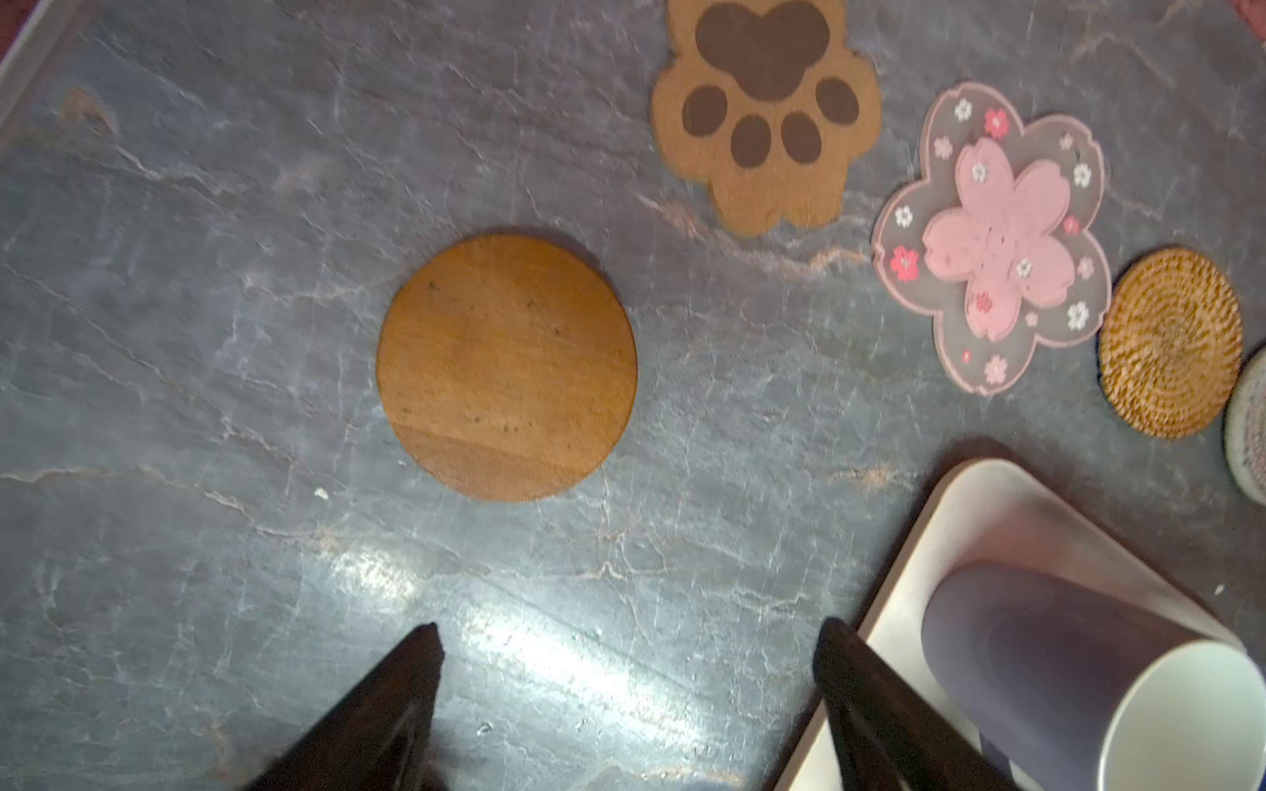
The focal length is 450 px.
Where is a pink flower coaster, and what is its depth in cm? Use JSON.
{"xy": [991, 259], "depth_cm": 24.6}
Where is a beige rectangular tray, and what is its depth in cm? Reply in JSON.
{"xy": [991, 515], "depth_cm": 25.2}
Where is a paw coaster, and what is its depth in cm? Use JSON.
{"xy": [767, 100], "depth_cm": 21.5}
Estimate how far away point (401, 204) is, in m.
0.19
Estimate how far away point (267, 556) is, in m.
0.19
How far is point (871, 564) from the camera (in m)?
0.24
